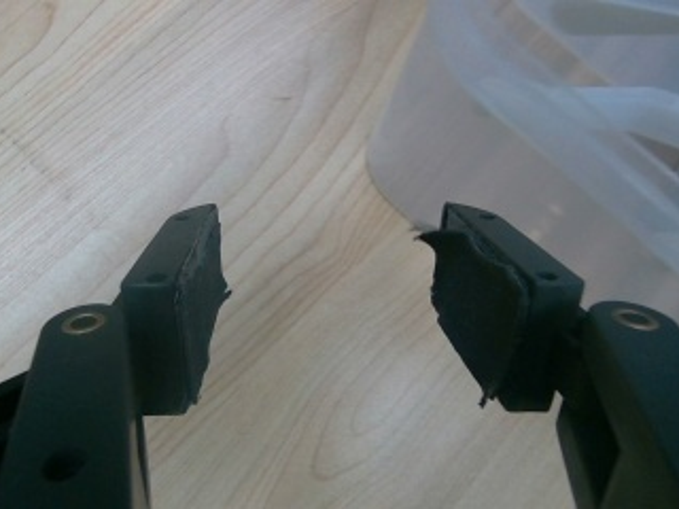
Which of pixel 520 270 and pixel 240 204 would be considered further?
pixel 240 204

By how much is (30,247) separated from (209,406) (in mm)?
95

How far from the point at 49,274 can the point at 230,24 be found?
0.14 meters

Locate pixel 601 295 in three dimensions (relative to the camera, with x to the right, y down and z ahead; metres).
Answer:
(0.114, 0.018, 0.211)

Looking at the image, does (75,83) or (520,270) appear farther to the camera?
(75,83)

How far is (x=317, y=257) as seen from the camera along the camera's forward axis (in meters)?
0.19

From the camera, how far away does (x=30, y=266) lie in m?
0.17

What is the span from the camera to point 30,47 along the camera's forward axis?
7.41 inches

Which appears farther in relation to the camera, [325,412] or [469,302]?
[325,412]

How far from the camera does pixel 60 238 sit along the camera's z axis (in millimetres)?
173

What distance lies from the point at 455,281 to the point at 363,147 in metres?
0.12

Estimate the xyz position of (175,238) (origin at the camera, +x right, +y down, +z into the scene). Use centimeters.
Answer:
(-3.4, -0.3, 9.2)

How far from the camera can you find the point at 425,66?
8.72 inches

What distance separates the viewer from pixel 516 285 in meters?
0.08

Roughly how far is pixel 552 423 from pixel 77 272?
0.658ft

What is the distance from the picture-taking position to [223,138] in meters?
0.20

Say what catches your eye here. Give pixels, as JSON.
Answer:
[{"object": "box wall", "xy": [595, 138]}]

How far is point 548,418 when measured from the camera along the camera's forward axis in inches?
7.67
